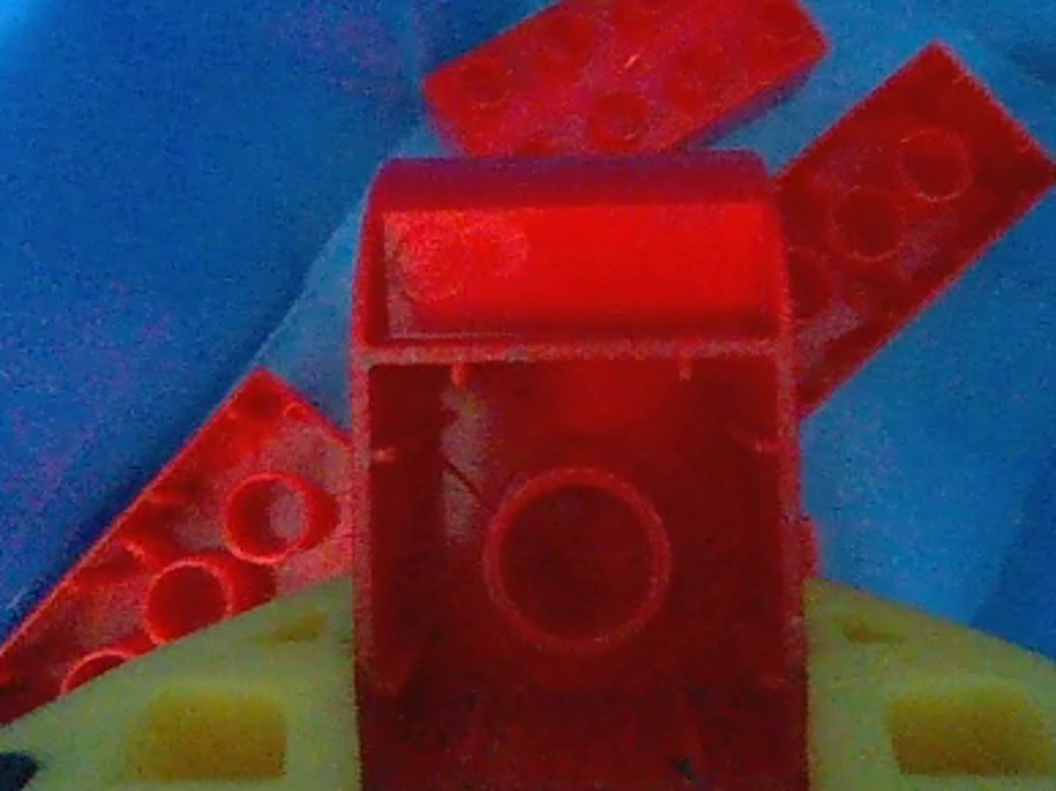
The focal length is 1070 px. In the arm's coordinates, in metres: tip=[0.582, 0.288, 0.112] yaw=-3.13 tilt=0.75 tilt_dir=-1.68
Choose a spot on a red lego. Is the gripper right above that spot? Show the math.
Red lego: at (694, 36)
Going straight down, the gripper lands at: (590, 636)
Offset right in the image ≈ 0.026 m
Offset up in the image ≈ 0.092 m
Image right, in the arm's axes = (cos(yaw), sin(yaw)) = (cos(-3.13), sin(-3.13)) = (-1.000, -0.012)
Image up, in the arm's axes = (-sin(yaw), cos(yaw)) = (0.012, -1.000)
Move = offset right * image right + offset up * image up = 0.026 * (-1.000, -0.012) + 0.092 * (0.012, -1.000) = (-0.025, -0.092) m
Target = tip + move = (0.582, 0.288) + (-0.025, -0.092) = (0.557, 0.196) m
Length of the move = sqrt((-0.025)^2 + (-0.092)^2) = 0.095 m
Lined up (within 0.02 m)? 0.095 >= 0.02, so no
